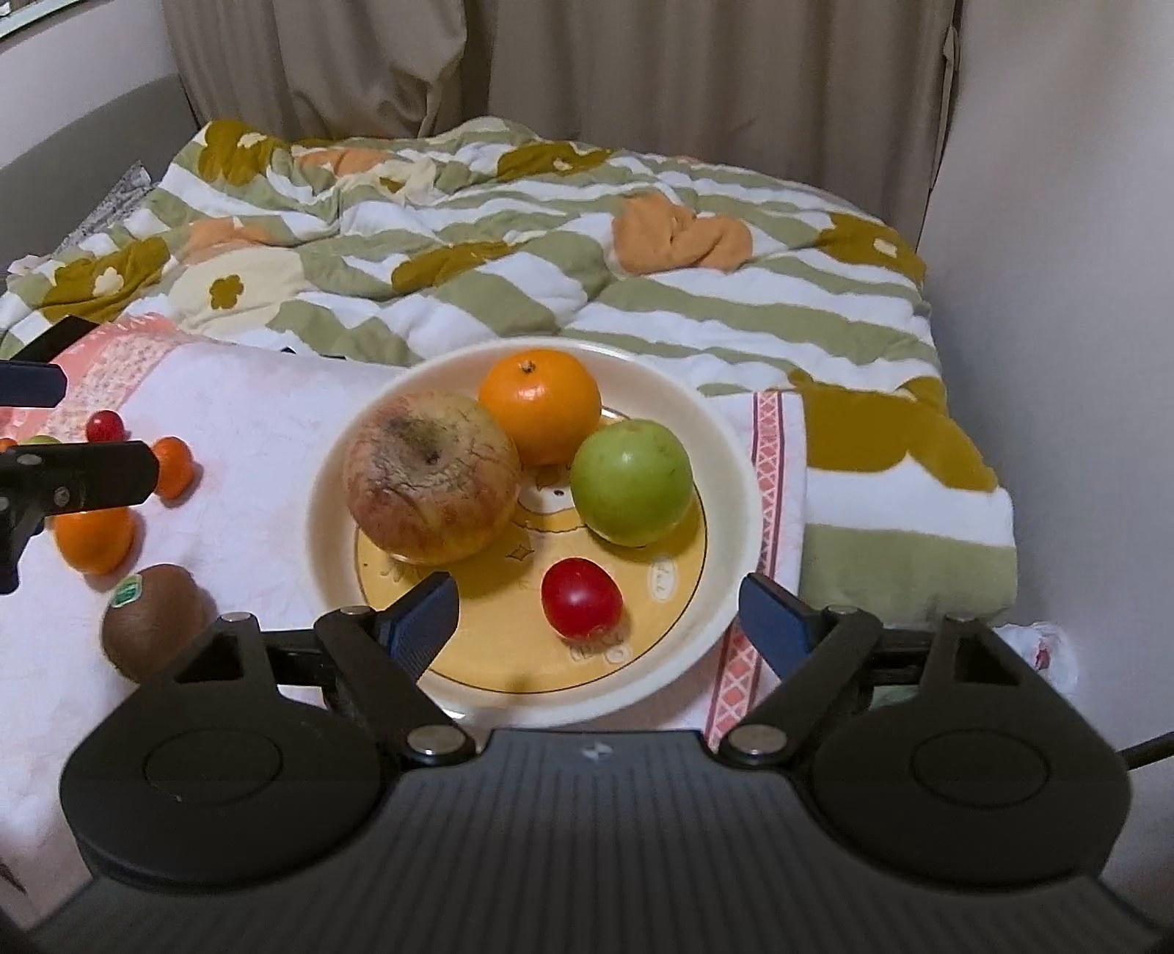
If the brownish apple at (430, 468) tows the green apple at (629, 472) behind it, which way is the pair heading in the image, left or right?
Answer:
Left
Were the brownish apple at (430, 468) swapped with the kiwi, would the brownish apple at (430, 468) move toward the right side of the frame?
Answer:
No
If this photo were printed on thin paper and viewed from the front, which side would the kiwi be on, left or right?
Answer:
Left
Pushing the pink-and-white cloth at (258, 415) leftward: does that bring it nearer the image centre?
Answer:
No
